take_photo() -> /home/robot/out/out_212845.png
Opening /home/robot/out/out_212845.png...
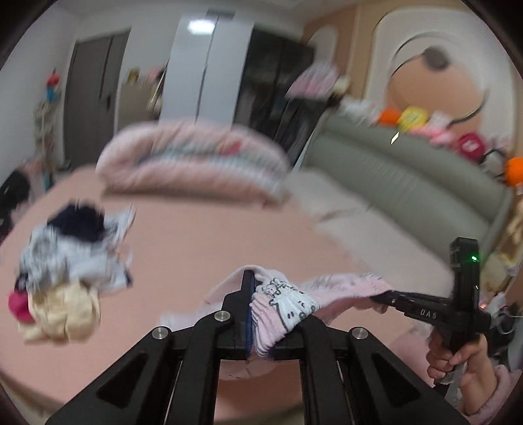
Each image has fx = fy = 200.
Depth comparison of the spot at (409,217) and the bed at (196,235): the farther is the spot at (409,217).
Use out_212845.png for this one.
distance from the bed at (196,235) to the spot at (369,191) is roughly 103 cm
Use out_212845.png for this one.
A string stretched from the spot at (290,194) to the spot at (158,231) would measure 75 cm.
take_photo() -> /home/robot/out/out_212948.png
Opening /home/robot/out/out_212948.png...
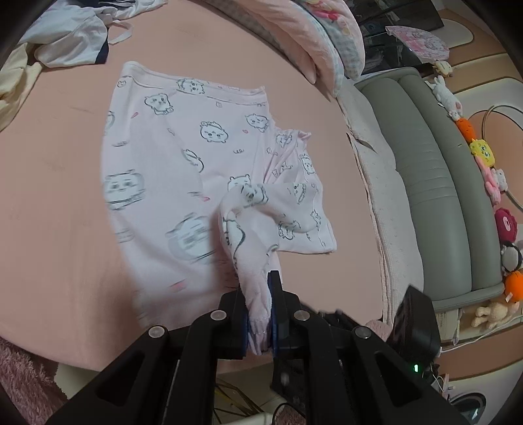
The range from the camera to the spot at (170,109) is 22 cm.
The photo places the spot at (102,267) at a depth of 14 cm.
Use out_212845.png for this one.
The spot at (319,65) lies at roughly 144 cm from the camera.
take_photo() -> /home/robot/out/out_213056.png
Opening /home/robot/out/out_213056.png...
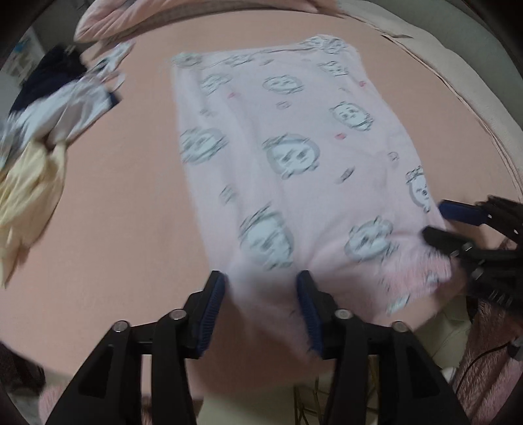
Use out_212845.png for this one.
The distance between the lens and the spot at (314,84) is 150 cm.
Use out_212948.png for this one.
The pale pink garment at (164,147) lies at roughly 20 cm from the camera.
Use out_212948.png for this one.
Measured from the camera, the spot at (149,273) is 16 cm away.
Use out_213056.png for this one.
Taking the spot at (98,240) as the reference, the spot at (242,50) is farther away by 6 cm.
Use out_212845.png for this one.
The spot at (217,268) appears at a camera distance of 57 cm.
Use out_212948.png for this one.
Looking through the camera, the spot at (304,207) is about 30 cm away.
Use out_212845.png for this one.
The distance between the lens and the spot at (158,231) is 67 cm.
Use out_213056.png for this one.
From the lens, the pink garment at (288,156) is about 13 cm away.
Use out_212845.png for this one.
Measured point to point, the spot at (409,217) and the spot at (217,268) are 99 cm apart.
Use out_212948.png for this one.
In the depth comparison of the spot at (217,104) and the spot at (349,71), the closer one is the spot at (217,104).
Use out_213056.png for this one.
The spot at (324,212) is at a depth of 12 cm.
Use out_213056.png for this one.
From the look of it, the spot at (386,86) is 18 cm from the camera.
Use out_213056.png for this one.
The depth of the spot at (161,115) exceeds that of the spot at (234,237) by 4 cm.
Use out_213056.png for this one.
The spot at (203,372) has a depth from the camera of 10 cm.
